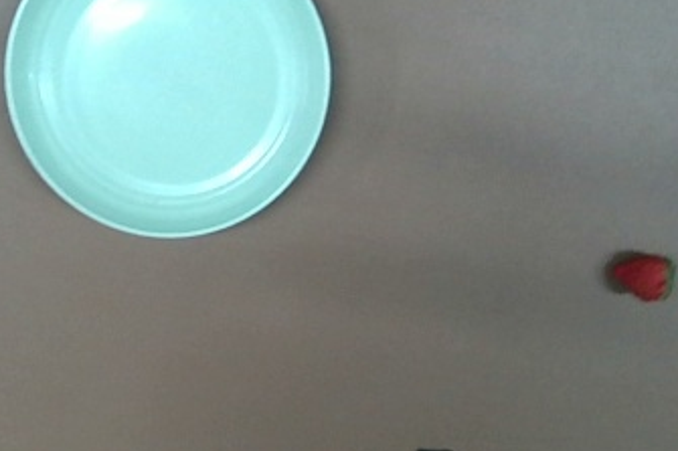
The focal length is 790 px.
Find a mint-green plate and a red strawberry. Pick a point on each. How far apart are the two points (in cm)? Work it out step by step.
Mint-green plate: pixel (171, 55), depth ≈ 49.9 cm
Red strawberry: pixel (646, 278), depth ≈ 51.0 cm
Difference across the image ≈ 34.1 cm
Depth difference = 51.0 − 49.9 = 1.1 cm
Straight-line distance = √(difference across the image² + depth difference²) = √(34.1² + 1.1²) = 34.1 cm
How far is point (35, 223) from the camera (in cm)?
52.6
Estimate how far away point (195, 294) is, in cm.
53.7
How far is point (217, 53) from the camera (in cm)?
49.9
